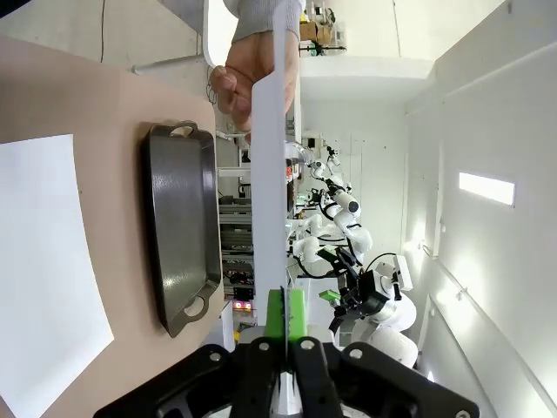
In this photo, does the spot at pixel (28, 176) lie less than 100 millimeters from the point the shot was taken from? Nope
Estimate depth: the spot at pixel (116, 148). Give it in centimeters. ~41.6 centimeters
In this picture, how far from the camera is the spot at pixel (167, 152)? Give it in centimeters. ~57.0 centimeters
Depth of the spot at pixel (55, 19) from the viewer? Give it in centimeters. ~97.5 centimeters
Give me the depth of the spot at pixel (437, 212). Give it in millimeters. ~3660 millimeters
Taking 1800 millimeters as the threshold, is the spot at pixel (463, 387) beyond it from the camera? Yep
